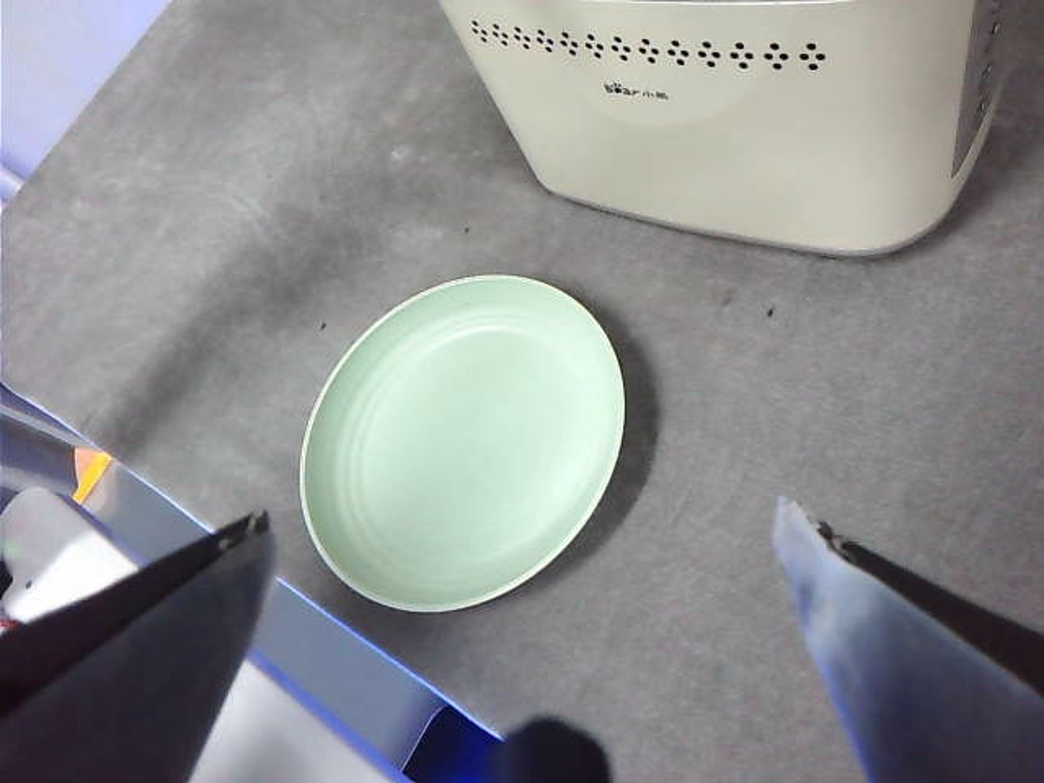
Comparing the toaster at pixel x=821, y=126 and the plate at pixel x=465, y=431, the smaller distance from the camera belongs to the toaster.
